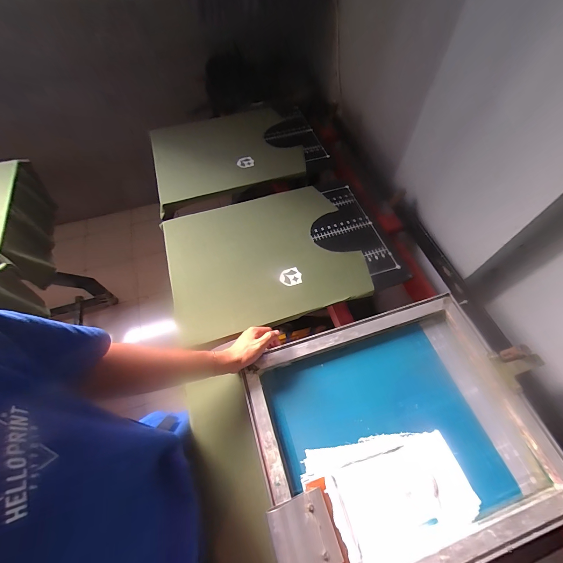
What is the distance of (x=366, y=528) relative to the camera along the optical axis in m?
0.450

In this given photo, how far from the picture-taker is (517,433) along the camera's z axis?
497mm

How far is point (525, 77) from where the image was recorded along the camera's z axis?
1.540 ft

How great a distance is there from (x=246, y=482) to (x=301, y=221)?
2.036ft

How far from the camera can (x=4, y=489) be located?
18.4 cm

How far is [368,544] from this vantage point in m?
0.439

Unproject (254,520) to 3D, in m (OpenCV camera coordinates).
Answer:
(-0.045, 0.409, 0.462)

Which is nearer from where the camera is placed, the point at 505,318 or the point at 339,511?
the point at 339,511

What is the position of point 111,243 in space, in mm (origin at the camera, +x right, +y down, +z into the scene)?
(-1075, -242, 1729)

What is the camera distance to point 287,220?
781mm

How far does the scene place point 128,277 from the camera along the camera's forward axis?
5.277ft

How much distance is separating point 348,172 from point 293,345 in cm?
69.2

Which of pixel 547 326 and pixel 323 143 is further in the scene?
pixel 323 143

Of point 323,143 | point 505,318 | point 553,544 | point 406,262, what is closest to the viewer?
point 553,544

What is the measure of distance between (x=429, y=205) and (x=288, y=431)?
65.7 centimetres

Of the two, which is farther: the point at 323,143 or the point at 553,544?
the point at 323,143

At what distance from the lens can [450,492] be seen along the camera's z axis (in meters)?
0.464

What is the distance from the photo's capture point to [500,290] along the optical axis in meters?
0.647

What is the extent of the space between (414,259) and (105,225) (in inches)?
72.83

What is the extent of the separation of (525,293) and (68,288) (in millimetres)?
1690

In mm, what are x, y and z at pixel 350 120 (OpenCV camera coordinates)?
(242, -564, 947)

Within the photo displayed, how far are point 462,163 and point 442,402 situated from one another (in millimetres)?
533

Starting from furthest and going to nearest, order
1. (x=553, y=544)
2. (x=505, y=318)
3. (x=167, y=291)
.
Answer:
(x=167, y=291)
(x=505, y=318)
(x=553, y=544)
